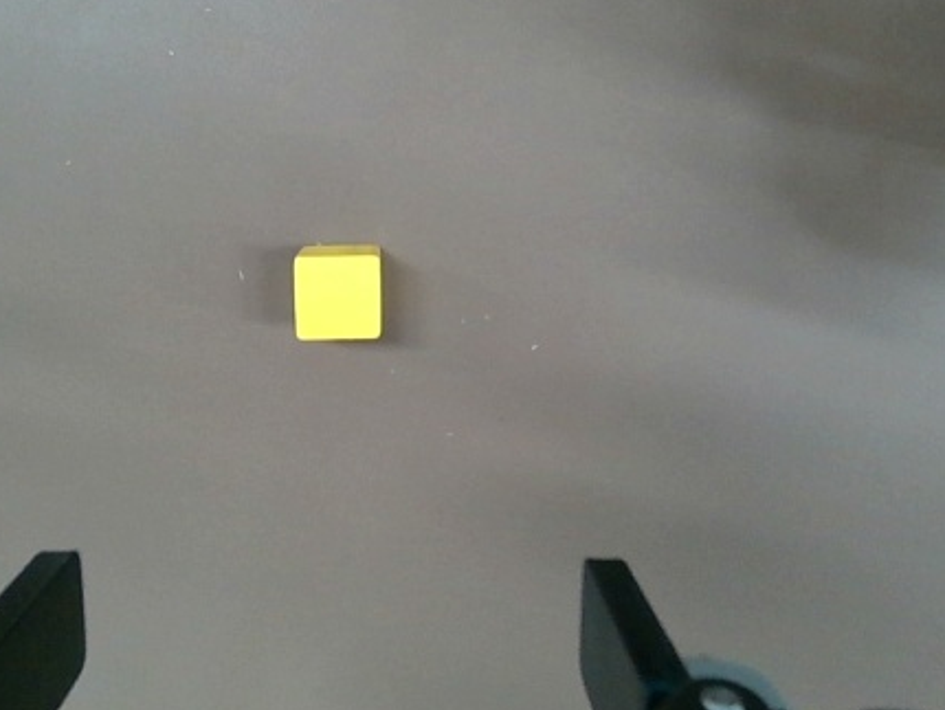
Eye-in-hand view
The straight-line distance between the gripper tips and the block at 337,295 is 334mm.
